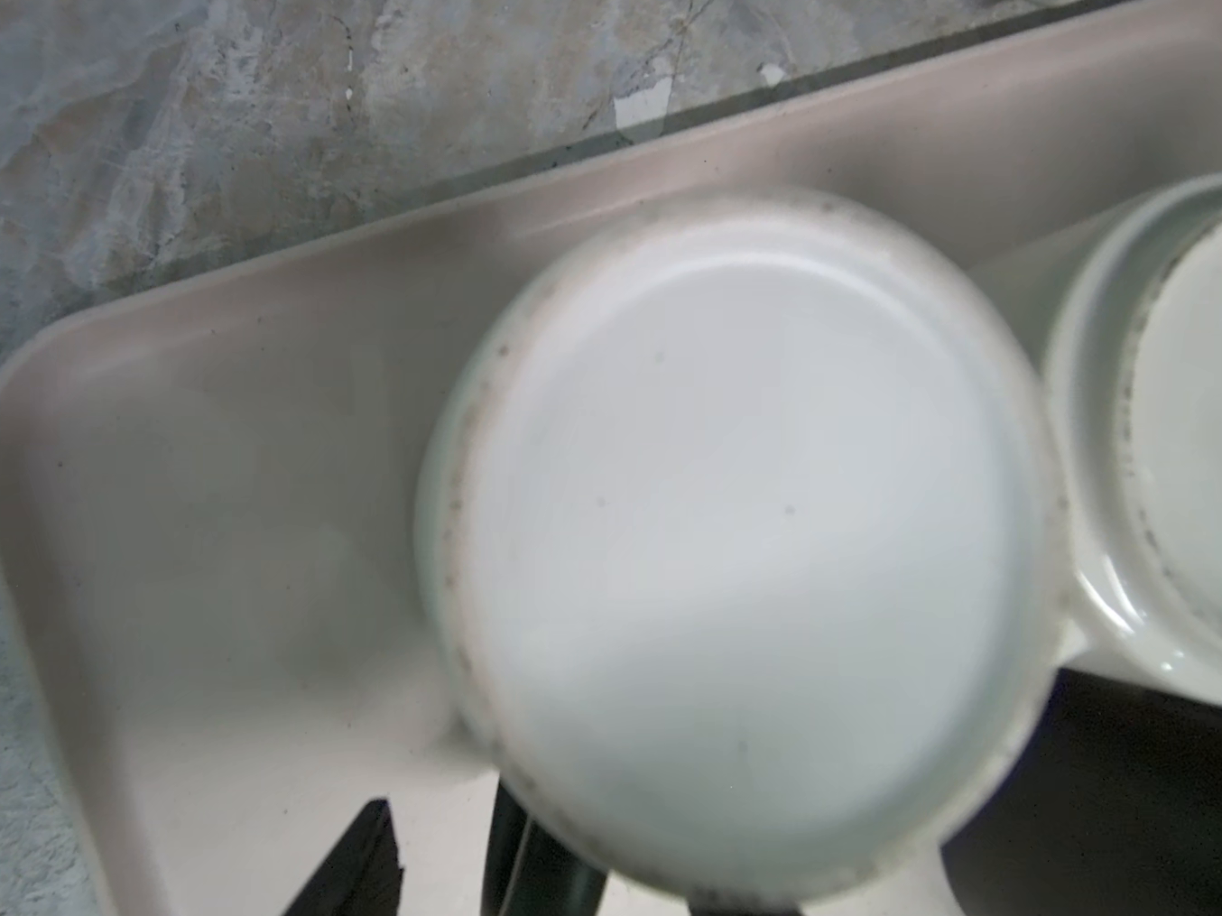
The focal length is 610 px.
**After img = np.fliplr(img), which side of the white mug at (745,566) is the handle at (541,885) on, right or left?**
right

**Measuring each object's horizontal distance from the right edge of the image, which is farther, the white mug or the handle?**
the handle

